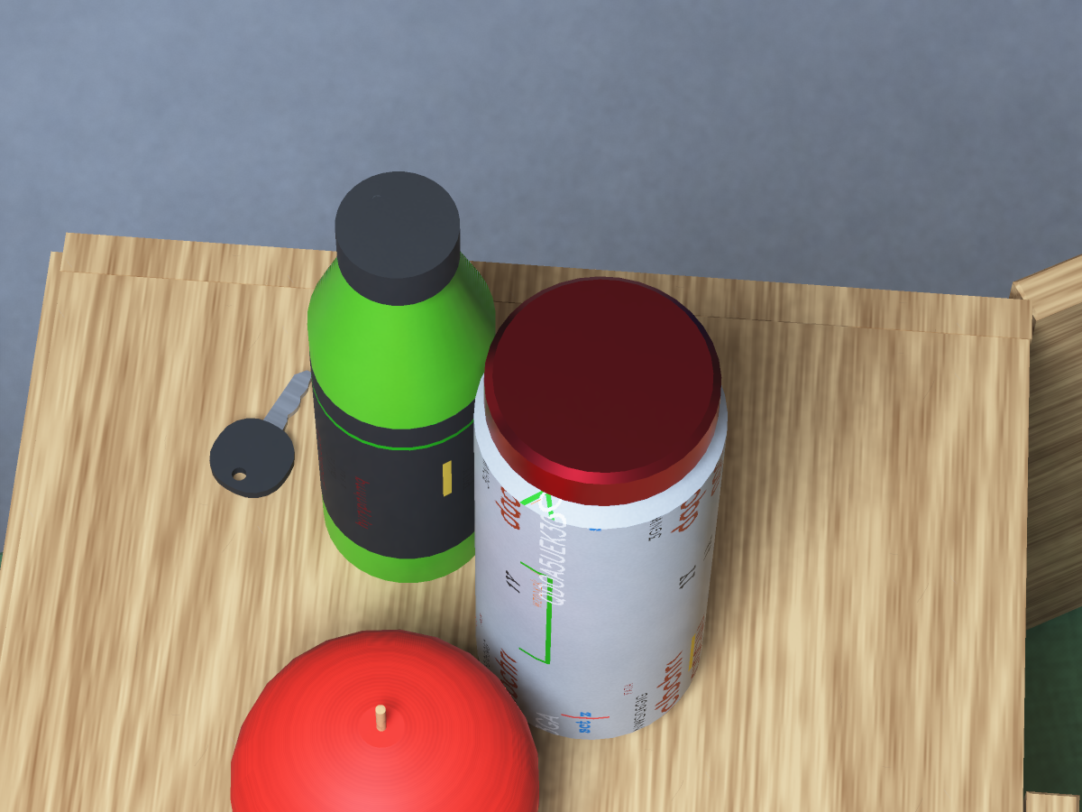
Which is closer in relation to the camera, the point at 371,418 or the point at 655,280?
the point at 371,418

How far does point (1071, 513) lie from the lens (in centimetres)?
120.6

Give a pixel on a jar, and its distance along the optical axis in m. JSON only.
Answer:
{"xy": [596, 503], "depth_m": 0.885}

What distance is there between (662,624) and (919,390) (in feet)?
0.47

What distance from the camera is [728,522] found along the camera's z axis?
1.04m

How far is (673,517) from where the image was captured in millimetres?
897

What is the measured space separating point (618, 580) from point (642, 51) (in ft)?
4.54

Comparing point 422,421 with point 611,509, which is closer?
point 611,509

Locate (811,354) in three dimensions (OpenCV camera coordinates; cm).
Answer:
(7.6, -1.5, 106.2)

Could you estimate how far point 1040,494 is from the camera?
1181 mm

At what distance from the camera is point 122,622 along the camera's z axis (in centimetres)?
102.0

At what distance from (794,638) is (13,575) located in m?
0.21

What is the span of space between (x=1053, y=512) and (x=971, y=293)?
1007 mm

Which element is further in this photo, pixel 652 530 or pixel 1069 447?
pixel 1069 447

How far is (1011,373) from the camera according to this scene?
106.0 centimetres

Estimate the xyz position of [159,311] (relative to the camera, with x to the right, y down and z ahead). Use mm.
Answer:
(-107, -26, 1066)

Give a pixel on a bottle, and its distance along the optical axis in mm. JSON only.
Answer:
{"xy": [398, 380], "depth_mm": 932}

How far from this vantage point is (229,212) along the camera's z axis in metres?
2.22

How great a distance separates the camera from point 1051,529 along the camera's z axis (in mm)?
1209
